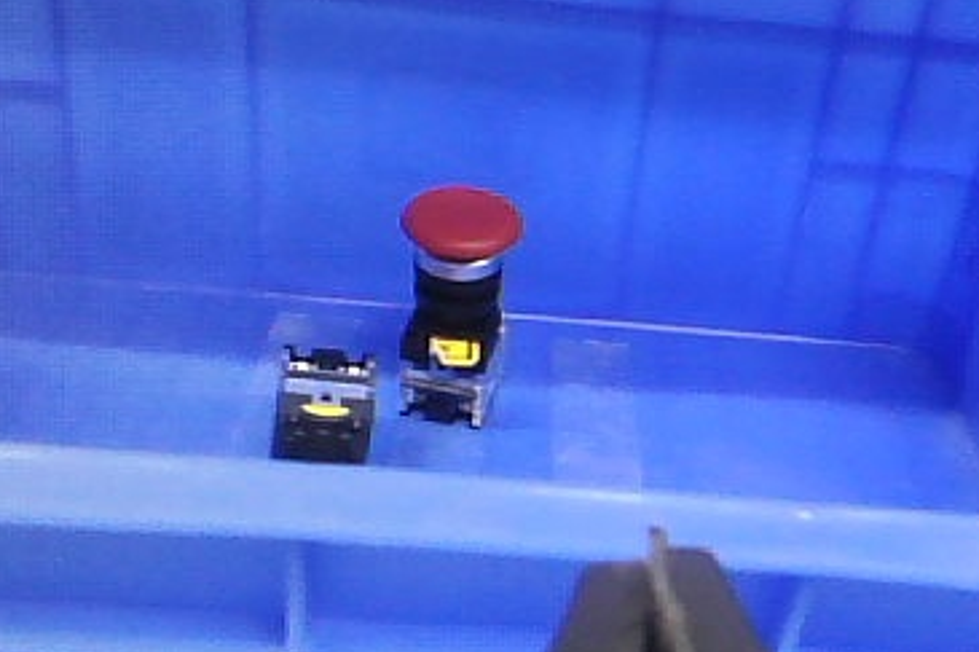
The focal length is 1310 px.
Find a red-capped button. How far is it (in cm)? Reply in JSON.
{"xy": [462, 224], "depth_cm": 40.9}
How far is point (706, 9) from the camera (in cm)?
43.7
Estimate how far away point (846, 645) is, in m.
0.181
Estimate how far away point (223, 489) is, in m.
0.157
